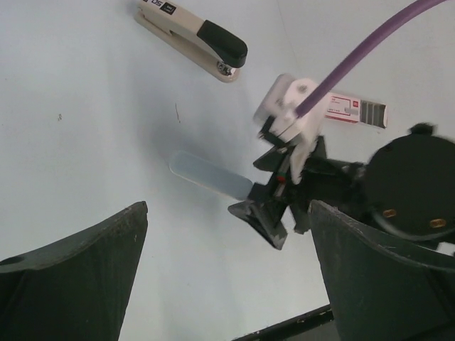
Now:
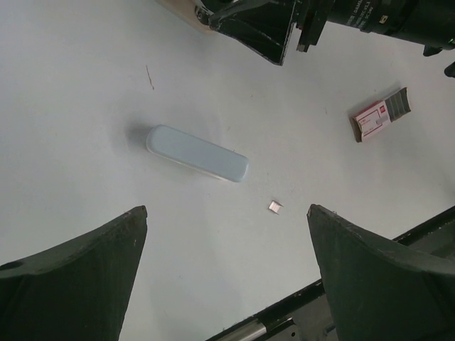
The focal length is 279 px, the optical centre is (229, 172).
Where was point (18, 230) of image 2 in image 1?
[62, 225]
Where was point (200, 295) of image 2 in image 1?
[204, 305]
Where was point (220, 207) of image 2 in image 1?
[228, 225]
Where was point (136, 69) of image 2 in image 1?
[167, 106]
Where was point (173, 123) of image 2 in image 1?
[192, 150]
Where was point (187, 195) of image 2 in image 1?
[200, 210]
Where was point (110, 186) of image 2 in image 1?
[137, 197]
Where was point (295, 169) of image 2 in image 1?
hidden
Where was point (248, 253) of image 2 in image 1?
[252, 270]
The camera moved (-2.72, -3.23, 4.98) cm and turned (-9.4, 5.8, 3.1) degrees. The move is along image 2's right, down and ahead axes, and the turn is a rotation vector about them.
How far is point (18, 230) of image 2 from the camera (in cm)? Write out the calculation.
Same point in image 1: (62, 225)
Lens distortion: small
With the camera's turn undone = (62, 225) rotated by (9.4, -5.8, -3.1) degrees = (27, 191)
Parallax in y = 191 − 230 = -39 px
Pixels from centre = 191 − 172 = 19 px
Depth = (focal length × move down − pixels from centre × move ahead) ÷ parallax = (279 × (-3.23) − 19 × 4.98) ÷ (-39) = (-901.17 − 94.62) ÷ (-39) = -995.79 ÷ (-39) = 25.5 cm
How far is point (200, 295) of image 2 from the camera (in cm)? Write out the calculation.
Same point in image 1: (204, 305)
Lens distortion: small
With the camera's turn undone = (204, 305) rotated by (9.4, -5.8, -3.1) degrees = (183, 256)
Parallax in y = 256 − 295 = -39 px
Pixels from centre = 256 − 172 = 84 px
Depth = (focal length × move down − pixels from centre × move ahead) ÷ parallax = (279 × (-3.23) − 84 × 4.98) ÷ (-39) = (-901.17 − 418.32) ÷ (-39) = -1319.49 ÷ (-39) = 33.8 cm
